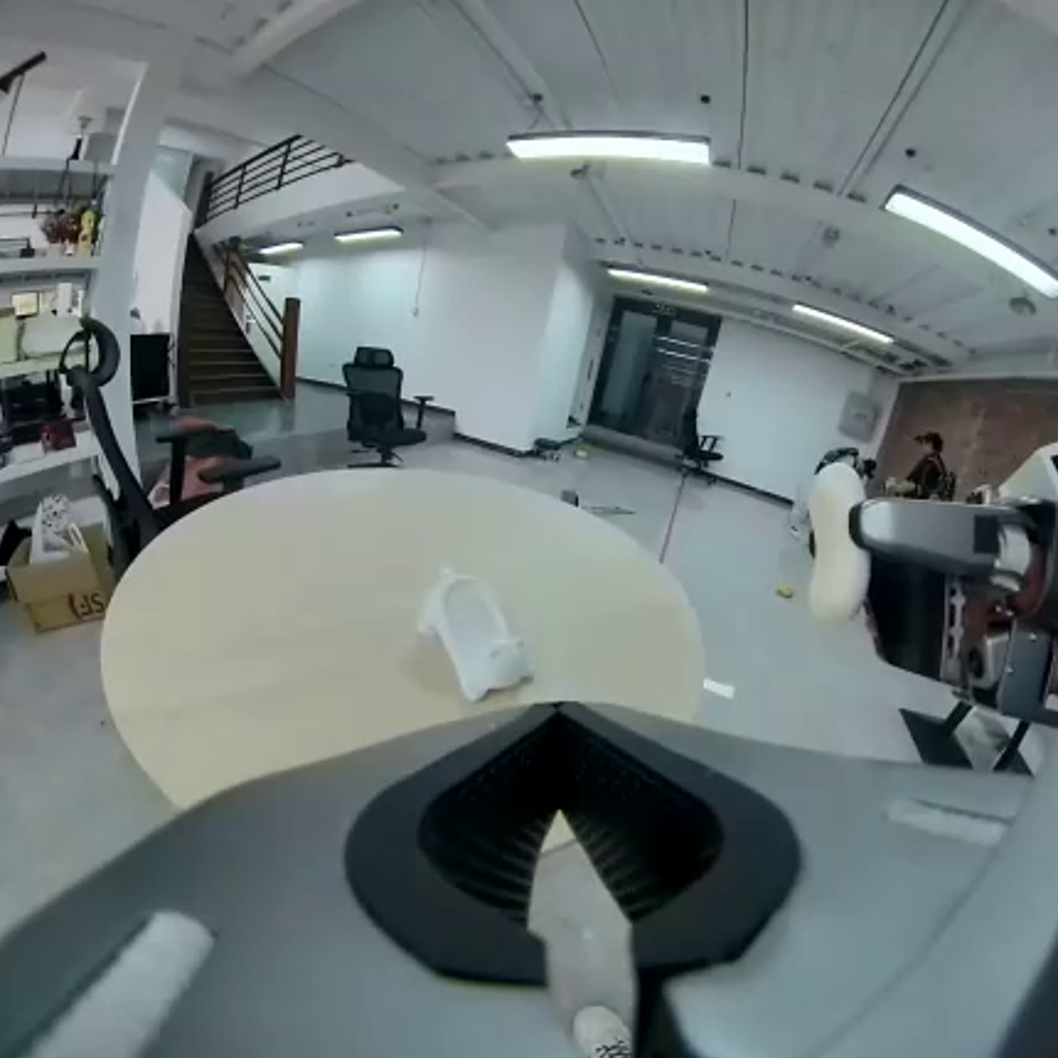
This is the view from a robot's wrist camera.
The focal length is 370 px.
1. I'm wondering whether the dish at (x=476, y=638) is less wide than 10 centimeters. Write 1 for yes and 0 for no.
1
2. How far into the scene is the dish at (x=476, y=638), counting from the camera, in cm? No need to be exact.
40 centimeters
